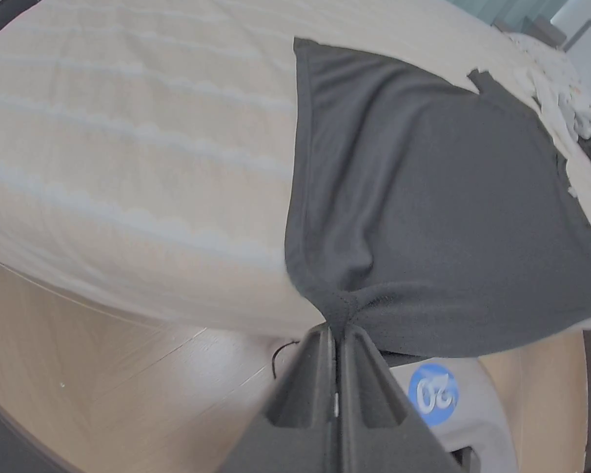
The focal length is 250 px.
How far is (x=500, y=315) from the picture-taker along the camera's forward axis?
20.0 cm

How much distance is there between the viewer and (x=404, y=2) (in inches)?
20.56

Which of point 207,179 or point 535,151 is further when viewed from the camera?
point 535,151

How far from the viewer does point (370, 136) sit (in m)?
0.249

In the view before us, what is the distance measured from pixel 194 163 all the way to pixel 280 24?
0.290 metres

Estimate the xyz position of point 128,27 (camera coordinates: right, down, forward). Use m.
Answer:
(-0.245, -0.273, 0.247)

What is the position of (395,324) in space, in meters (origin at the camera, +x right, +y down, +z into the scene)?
(0.070, 0.066, 0.173)

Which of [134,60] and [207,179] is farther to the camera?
[134,60]

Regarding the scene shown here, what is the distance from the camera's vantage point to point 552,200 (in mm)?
299

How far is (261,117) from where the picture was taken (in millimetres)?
233

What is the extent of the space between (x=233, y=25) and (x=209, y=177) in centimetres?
26.5

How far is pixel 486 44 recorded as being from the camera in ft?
1.905

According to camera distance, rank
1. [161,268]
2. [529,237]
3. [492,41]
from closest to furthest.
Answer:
1. [161,268]
2. [529,237]
3. [492,41]

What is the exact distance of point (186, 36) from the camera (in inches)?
10.21

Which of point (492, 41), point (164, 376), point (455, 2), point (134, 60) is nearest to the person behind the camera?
point (134, 60)

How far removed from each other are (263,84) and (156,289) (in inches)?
9.01

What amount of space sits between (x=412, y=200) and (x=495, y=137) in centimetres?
25.9

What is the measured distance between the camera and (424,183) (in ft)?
0.807

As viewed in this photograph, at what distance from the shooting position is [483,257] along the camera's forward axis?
8.62 inches

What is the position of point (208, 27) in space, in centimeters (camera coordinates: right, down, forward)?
(-13.3, -28.2, 27.4)

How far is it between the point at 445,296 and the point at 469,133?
267 mm

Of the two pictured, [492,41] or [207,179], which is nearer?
[207,179]

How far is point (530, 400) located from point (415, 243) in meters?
1.086
